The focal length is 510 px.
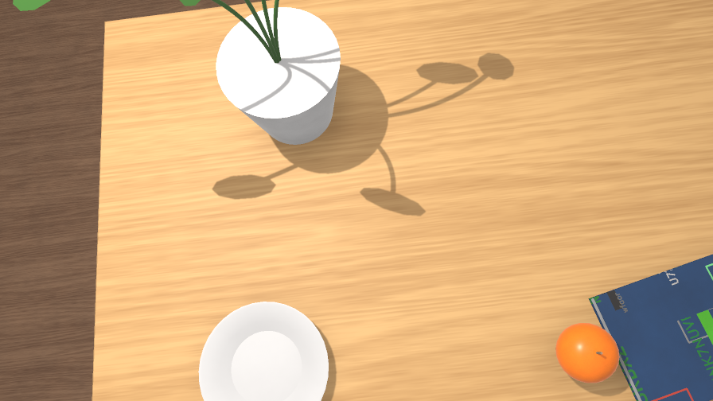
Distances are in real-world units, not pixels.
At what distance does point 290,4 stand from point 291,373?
0.494 meters

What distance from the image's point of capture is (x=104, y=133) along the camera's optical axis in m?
0.678

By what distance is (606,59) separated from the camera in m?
0.667

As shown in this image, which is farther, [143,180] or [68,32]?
[68,32]

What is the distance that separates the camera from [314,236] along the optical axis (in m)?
0.623

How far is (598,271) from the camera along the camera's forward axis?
1.947 feet

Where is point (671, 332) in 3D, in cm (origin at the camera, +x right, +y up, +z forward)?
(34.5, -14.4, 55.7)

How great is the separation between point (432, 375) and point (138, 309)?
35.6 centimetres

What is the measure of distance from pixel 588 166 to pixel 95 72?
4.818 ft

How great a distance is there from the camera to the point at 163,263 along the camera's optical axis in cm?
62.4

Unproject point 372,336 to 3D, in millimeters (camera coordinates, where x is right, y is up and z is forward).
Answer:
(19, -158, 587)

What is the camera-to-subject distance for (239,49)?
0.559 m

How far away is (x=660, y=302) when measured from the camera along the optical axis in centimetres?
56.6

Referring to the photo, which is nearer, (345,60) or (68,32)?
(345,60)

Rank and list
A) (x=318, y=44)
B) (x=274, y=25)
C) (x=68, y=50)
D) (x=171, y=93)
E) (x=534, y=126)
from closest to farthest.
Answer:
(x=274, y=25), (x=318, y=44), (x=534, y=126), (x=171, y=93), (x=68, y=50)

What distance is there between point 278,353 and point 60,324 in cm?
104.7

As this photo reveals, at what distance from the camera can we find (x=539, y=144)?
640 mm
